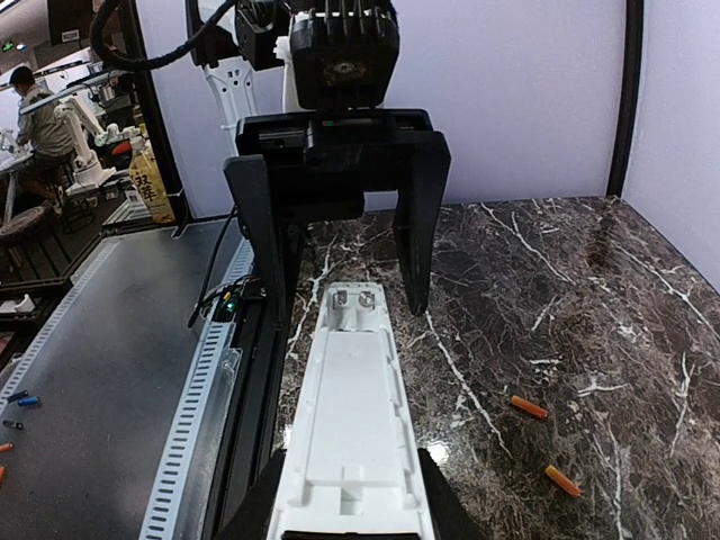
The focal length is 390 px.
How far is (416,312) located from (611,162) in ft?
2.85

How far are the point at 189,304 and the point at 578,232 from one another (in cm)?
69.3

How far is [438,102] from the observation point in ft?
2.25

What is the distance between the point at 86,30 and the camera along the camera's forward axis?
1.865 feet

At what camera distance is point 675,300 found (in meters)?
0.45

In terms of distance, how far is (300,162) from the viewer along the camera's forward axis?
0.662 ft

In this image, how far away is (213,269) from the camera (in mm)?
653

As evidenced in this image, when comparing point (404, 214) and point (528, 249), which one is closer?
point (404, 214)

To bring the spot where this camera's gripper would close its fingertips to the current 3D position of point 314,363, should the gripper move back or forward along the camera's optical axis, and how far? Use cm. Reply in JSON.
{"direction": "forward", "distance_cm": 2.0}

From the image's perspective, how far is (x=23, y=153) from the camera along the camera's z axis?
2.33m

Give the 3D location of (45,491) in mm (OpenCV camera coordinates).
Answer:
(-364, 264, 309)

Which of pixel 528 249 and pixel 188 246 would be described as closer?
pixel 528 249

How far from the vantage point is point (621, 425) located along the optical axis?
12.69 inches

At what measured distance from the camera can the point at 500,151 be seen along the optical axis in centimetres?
73.9

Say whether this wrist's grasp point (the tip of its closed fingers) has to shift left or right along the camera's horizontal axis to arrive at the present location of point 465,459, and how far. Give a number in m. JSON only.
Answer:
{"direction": "right", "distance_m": 0.113}

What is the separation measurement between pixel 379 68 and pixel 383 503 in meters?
0.13

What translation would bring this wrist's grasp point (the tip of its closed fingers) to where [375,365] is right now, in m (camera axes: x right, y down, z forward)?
(0.007, -0.024, 0.019)

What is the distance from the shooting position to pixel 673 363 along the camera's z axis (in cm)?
36.5

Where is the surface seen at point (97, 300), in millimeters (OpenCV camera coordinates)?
(-471, 56, 614)

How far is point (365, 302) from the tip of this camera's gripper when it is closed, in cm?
7.8

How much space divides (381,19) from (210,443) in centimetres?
41.3

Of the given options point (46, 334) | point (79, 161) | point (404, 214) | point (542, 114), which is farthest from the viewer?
point (79, 161)

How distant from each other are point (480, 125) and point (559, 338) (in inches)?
18.39

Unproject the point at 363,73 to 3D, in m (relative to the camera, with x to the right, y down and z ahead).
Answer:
(0.005, -0.072, 0.129)

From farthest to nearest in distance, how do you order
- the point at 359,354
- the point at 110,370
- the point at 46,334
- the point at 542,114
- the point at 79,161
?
the point at 79,161
the point at 542,114
the point at 46,334
the point at 110,370
the point at 359,354

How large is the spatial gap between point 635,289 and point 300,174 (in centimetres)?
55.1

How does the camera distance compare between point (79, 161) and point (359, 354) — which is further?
point (79, 161)
